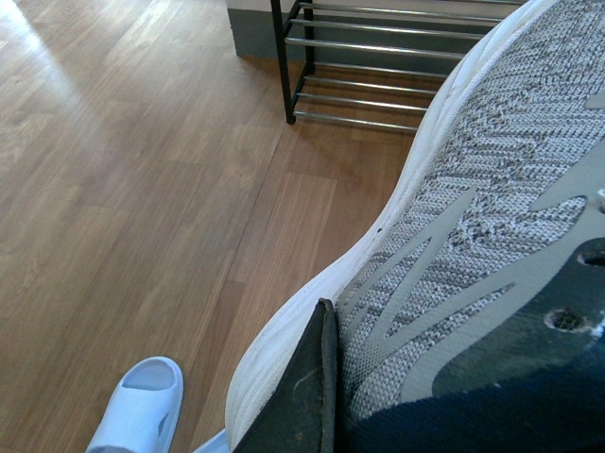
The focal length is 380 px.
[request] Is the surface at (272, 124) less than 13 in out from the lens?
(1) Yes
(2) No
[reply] (2)
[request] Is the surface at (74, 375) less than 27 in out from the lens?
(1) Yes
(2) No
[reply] (1)
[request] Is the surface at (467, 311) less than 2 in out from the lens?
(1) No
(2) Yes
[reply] (1)
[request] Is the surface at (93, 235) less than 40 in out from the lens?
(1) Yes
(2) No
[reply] (1)
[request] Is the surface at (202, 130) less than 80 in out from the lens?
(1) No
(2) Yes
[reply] (2)
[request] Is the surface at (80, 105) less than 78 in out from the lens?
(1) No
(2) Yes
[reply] (2)
